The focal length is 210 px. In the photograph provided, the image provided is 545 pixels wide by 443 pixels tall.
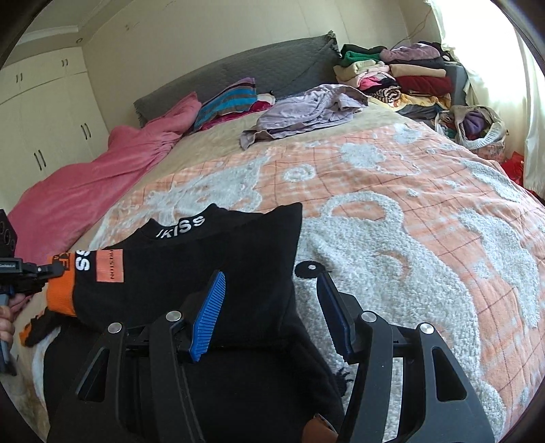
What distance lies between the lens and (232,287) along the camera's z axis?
0.193 metres

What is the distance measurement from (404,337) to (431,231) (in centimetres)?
17.4

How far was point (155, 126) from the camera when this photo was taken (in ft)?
3.989

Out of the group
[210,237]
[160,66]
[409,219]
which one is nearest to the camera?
[409,219]

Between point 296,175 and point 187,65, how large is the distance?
2.221 metres

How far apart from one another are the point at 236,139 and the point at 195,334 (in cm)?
83.2

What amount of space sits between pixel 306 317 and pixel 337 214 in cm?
14.2

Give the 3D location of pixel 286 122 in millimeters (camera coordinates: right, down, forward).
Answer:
(53, -338, 641)

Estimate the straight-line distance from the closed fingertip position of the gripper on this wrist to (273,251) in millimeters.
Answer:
76

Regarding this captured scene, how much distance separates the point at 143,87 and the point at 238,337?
2708 mm

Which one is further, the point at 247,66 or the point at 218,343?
the point at 247,66

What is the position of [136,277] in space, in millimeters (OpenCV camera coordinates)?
(-181, 72, 232)

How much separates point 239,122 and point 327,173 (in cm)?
106.7

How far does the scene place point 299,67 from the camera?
4.819ft

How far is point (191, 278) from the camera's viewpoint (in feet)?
0.713

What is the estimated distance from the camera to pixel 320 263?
0.204 metres

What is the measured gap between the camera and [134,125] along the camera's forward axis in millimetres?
1961

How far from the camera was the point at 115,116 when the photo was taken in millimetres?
1866

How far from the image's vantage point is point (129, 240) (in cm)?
31.6

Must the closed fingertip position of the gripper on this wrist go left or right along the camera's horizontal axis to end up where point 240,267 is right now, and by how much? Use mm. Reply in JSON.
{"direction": "left", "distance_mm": 32}

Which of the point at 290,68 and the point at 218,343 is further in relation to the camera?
the point at 290,68

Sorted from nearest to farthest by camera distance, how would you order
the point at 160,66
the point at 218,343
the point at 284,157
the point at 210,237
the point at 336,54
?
the point at 218,343 → the point at 210,237 → the point at 284,157 → the point at 336,54 → the point at 160,66

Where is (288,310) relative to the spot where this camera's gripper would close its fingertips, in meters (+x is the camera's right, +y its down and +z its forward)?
(0.013, 0.033, 0.027)

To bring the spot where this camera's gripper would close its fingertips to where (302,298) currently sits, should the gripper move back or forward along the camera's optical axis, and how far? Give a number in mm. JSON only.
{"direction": "forward", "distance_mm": 46}

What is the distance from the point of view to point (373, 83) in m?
1.091

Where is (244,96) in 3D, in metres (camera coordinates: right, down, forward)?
(-0.207, -0.982, 1.401)

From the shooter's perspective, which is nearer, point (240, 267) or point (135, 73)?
point (240, 267)
